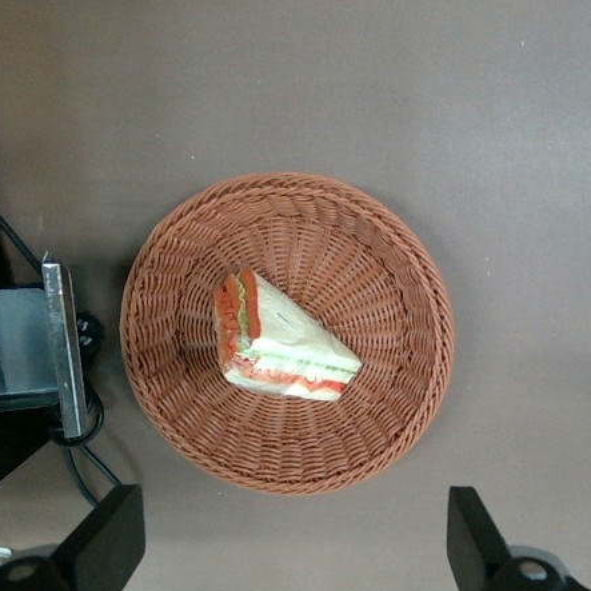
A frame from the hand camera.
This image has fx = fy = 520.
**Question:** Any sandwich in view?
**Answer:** Yes.

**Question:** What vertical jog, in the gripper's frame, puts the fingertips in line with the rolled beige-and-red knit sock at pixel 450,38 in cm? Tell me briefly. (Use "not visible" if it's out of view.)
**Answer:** not visible

